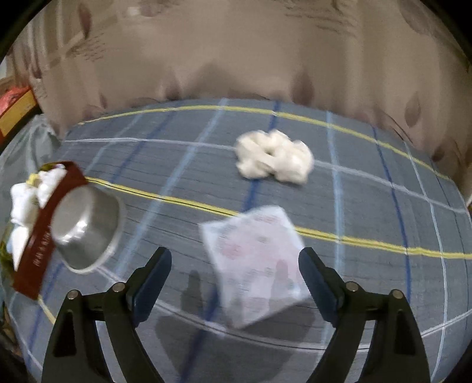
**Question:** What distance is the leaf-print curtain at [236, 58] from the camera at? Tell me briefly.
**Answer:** The camera sees the leaf-print curtain at [236, 58] at a depth of 26.5 cm.

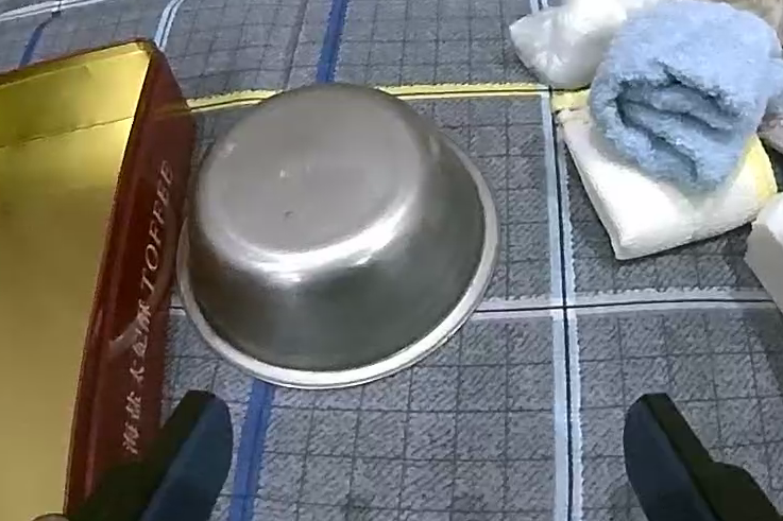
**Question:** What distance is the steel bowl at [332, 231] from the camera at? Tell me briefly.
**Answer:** The camera sees the steel bowl at [332, 231] at a depth of 20.5 cm.

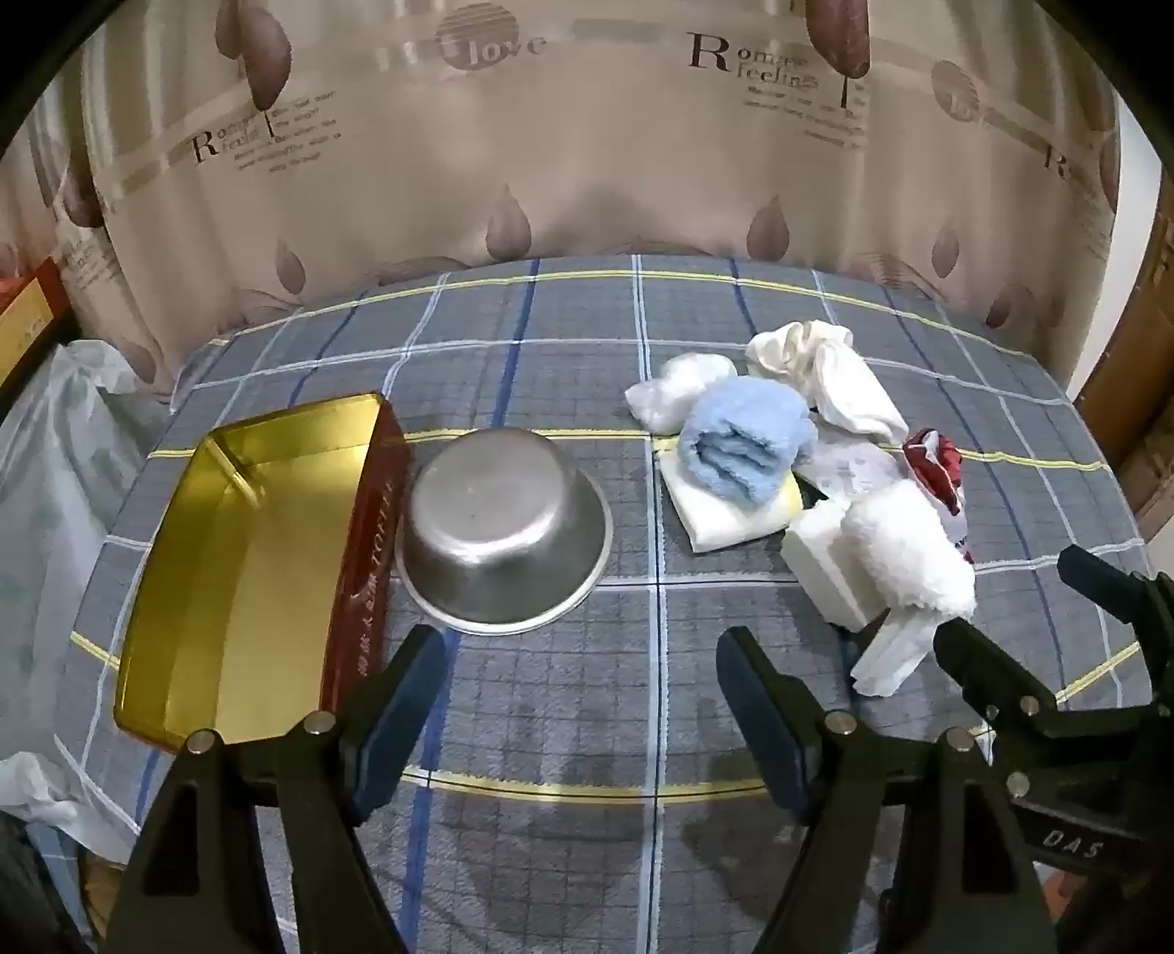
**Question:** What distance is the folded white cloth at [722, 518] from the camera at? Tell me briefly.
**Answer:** The camera sees the folded white cloth at [722, 518] at a depth of 22.9 cm.

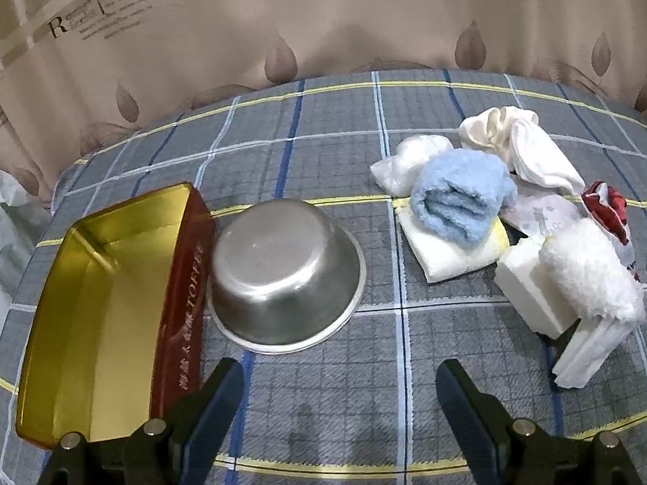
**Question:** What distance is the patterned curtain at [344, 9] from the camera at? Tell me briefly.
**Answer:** The camera sees the patterned curtain at [344, 9] at a depth of 31.7 cm.

